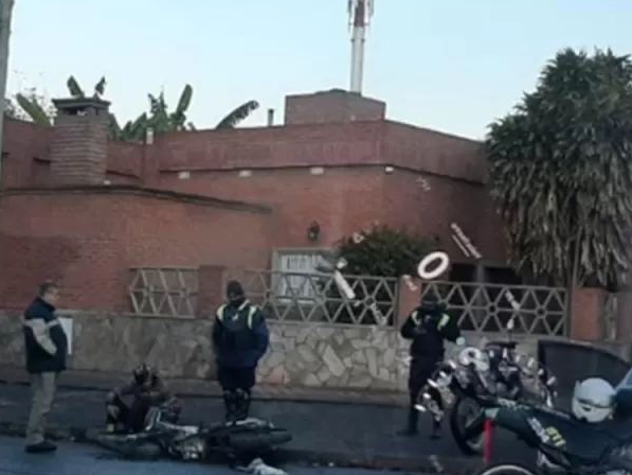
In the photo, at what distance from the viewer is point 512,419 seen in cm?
977

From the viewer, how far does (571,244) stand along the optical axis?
2340cm

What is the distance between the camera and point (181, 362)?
22356mm

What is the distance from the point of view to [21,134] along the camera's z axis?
26115mm

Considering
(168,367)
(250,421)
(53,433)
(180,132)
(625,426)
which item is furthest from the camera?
(180,132)

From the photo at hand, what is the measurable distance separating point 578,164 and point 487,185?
99.6 inches

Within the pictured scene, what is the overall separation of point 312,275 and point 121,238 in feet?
11.1

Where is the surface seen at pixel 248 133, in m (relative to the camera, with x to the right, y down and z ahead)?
(-1.29, -1.98, 27.07)

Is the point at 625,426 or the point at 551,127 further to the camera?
the point at 551,127

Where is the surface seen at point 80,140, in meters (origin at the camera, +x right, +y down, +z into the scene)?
(-4.09, -1.69, 24.85)

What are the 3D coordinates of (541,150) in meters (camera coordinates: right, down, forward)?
(3.72, -1.44, 23.51)

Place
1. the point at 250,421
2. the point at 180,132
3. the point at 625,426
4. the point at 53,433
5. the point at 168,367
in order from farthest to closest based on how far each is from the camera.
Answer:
the point at 180,132 > the point at 168,367 > the point at 53,433 > the point at 250,421 > the point at 625,426

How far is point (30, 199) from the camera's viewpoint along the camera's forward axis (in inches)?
965

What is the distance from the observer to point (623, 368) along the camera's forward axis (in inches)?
559

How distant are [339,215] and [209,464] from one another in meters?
11.8

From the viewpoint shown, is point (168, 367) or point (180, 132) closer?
point (168, 367)

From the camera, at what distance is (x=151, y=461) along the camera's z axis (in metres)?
14.2

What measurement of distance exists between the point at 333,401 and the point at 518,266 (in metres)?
5.54

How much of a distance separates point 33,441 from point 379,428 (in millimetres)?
4392

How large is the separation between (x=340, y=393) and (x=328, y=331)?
1.23 metres

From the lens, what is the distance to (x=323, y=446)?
15251 mm

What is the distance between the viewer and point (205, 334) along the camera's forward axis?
72.5 ft

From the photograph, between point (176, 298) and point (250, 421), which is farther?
point (176, 298)
